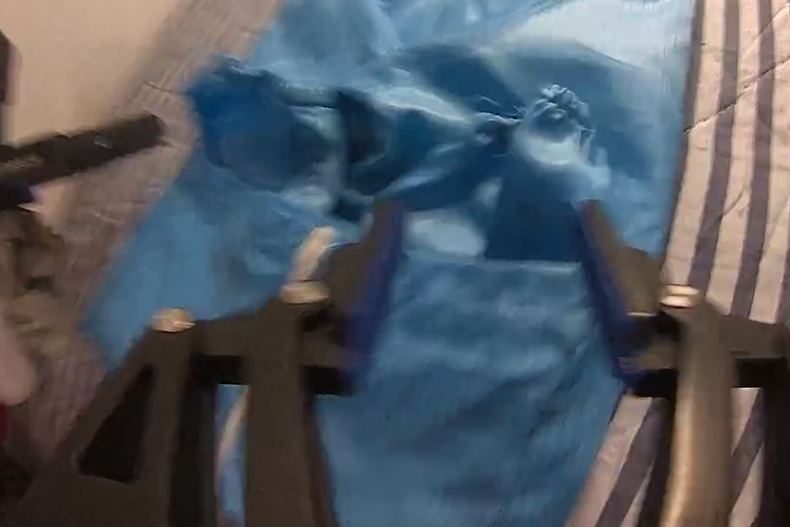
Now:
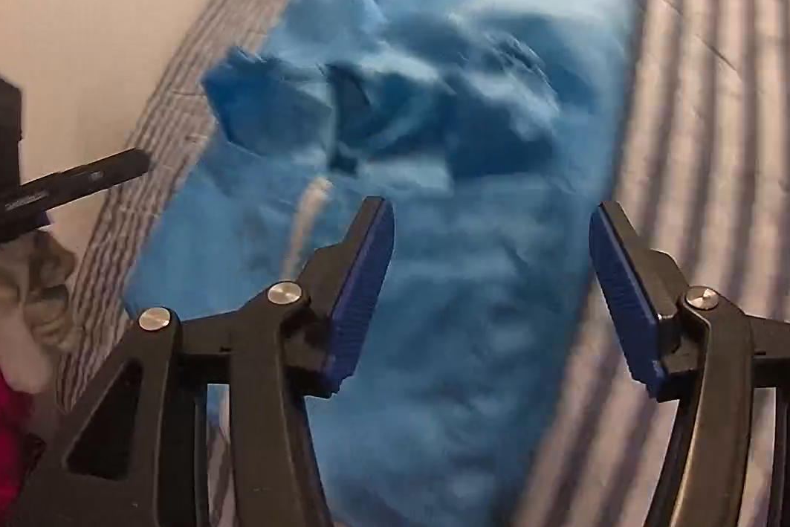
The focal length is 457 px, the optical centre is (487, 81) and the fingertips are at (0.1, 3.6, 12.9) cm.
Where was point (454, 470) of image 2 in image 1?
out of view
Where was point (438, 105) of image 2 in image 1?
[467, 157]
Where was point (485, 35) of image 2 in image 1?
[523, 77]
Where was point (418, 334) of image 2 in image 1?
[439, 421]
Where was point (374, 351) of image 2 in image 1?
[386, 434]
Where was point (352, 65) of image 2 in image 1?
[362, 94]
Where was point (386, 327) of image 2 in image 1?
[400, 409]
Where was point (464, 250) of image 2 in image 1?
[497, 334]
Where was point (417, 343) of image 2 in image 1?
[437, 431]
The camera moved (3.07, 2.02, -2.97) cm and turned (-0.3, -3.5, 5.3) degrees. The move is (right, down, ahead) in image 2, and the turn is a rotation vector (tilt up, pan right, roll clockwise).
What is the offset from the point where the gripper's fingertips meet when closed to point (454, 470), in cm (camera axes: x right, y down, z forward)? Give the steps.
Match in image 1: out of view, so can't triangulate
Depth by eye ≈ 13.1 cm
Right of the camera ≈ -1.3 cm
Down from the camera ≈ 15.4 cm
Offset = (right, down, depth) − fingertips = (-1.3, 15.4, 13.1) − (0.1, 3.6, 12.9) = (-1.4, 11.8, 0.2) cm
Is that point where the fingertips would close? no
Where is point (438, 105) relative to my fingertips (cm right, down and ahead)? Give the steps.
Match in image 1: (467, 157)
Lens distortion: small
With the camera's turn undone = (467, 157) rotated by (0.3, 3.5, -5.3) degrees = (502, 155)
Disparity in x = 502 − 438 = 64 px
Pixels from centre = 502 − 487 = 15 px
Depth = (focal length × move right − pixels from centre × move ahead) ÷ disparity = (457 × 3.07 − 15 × (-2.97)) ÷ 64 = (1402.99 − (-44.55)) ÷ 64 = 1447.54 ÷ 64 = 22.6 cm
Right of the camera = (x − centre x) × depth ÷ focal length = (438 − 487) × 22.6 ÷ 457 = -2.4 cm
Down from the camera = (y − centre y) × depth ÷ focal length = (105 − 81) × 22.6 ÷ 457 = 1.2 cm
Offset = (right, down, depth) − fingertips = (-2.4, 1.2, 22.6) − (0.1, 3.6, 12.9) = (-2.5, -2.4, 9.7) cm
Is that point where the fingertips would close? no
